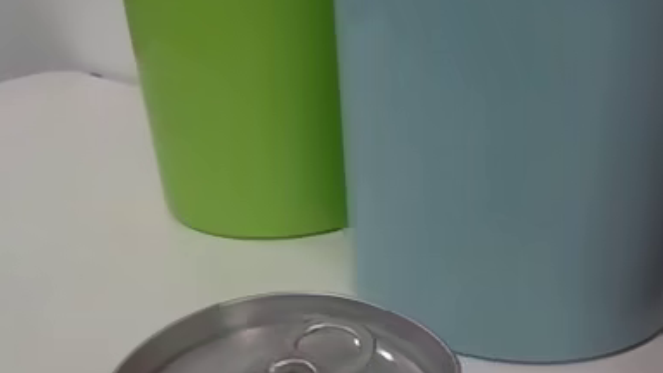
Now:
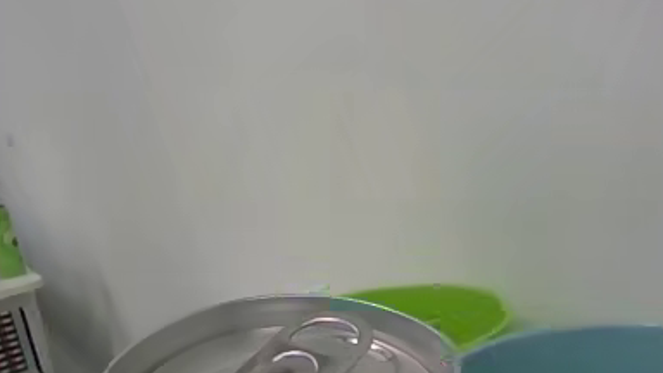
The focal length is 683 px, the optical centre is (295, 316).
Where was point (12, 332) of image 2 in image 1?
out of view
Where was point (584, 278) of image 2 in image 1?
out of view
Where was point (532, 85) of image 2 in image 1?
out of view
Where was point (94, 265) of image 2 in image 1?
out of view
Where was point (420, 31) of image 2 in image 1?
out of view
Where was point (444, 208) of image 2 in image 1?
out of view
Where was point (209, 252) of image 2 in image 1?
out of view
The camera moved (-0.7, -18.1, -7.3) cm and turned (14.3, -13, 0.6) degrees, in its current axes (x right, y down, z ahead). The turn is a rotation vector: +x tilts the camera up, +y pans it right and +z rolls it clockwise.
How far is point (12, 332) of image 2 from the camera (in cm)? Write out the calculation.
In image 1: out of view, so can't triangulate
Depth ≈ 331.3 cm
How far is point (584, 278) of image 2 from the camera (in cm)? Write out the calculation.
In image 1: out of view, so can't triangulate
Depth ≈ 42.2 cm
